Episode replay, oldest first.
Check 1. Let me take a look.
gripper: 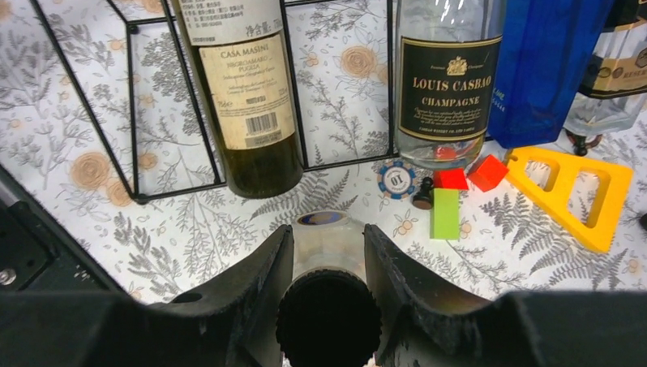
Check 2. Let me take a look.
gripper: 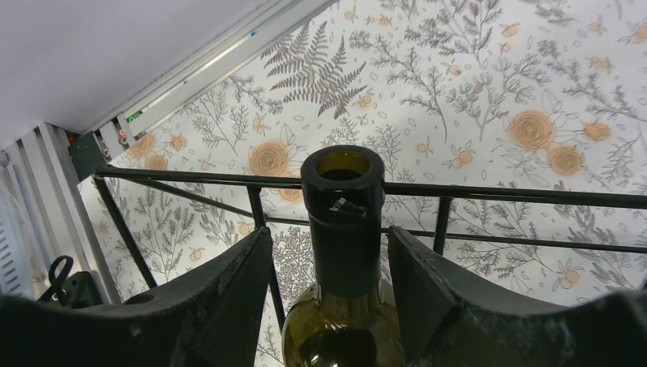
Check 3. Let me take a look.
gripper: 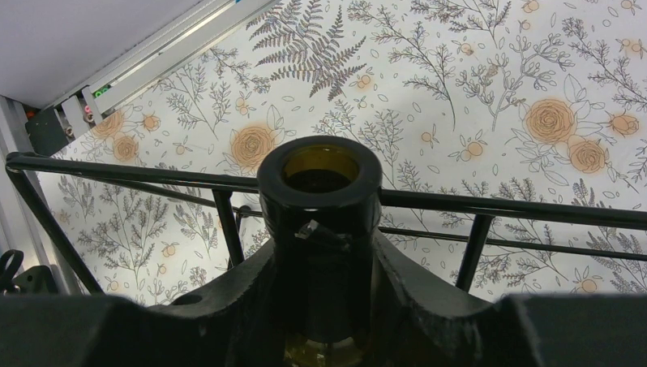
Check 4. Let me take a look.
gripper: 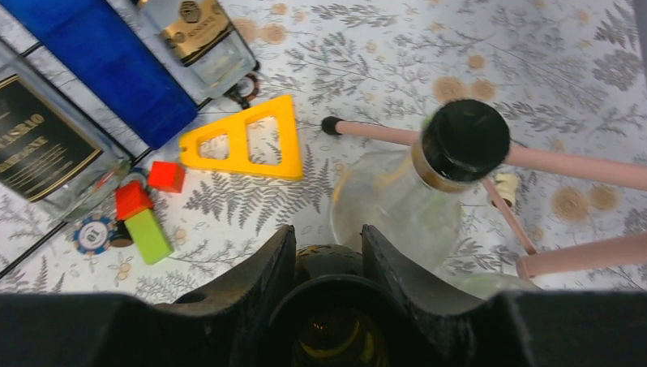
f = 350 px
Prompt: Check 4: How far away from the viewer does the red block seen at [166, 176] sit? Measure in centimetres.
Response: 35.1 cm

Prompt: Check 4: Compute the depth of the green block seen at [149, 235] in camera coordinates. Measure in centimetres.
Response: 34.5 cm

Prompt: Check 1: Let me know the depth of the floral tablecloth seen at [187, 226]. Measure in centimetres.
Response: 34.9 cm

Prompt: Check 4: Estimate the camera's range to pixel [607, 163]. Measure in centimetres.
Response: 19.0 cm

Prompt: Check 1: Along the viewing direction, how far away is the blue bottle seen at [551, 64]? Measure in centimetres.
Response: 29.4 cm

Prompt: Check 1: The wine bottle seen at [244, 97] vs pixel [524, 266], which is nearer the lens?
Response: The wine bottle seen at [244, 97]

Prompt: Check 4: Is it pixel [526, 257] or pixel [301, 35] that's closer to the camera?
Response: Pixel [526, 257]

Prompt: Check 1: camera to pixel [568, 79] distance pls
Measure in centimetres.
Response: 30.3 cm

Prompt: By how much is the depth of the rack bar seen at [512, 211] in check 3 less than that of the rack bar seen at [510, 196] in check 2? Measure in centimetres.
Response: 3.5 cm

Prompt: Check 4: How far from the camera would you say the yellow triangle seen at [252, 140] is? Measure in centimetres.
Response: 39.0 cm

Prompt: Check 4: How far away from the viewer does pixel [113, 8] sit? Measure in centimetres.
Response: 30.1 cm

